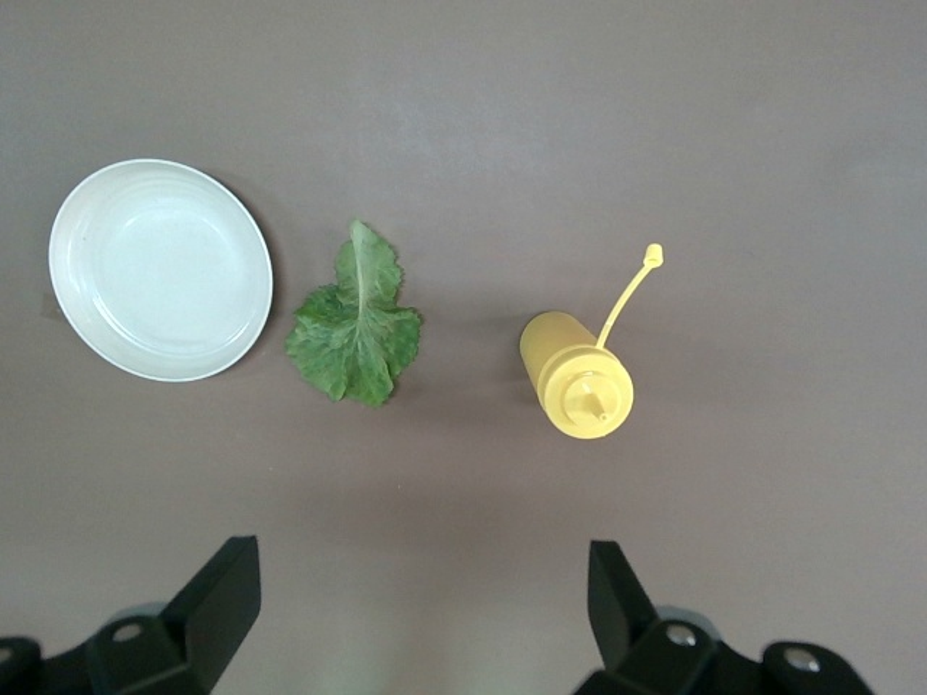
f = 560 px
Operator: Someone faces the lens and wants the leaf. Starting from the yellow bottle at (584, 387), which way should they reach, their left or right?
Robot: right
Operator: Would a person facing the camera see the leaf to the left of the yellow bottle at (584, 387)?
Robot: no
